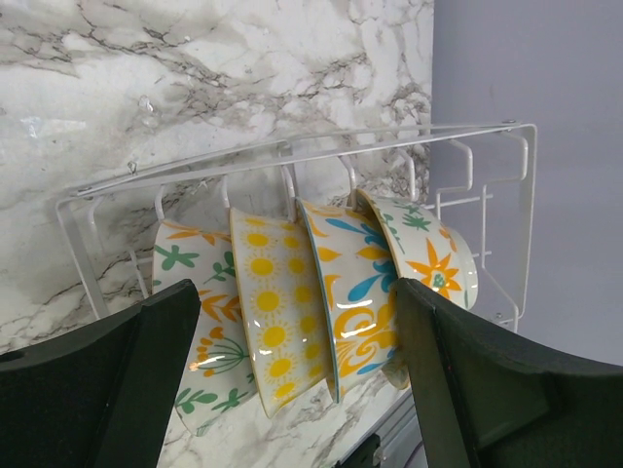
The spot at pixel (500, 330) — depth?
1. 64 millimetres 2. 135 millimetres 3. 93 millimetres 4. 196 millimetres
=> 3.
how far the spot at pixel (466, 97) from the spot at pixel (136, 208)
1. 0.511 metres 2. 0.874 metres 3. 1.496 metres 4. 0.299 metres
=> 1.
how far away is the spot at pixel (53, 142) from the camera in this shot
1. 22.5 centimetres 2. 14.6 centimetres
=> 1.
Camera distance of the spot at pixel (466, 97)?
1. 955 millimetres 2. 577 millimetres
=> 2.
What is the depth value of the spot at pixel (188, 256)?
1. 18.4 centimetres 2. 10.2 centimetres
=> 1.
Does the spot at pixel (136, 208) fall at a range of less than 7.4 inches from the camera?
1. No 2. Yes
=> 1.
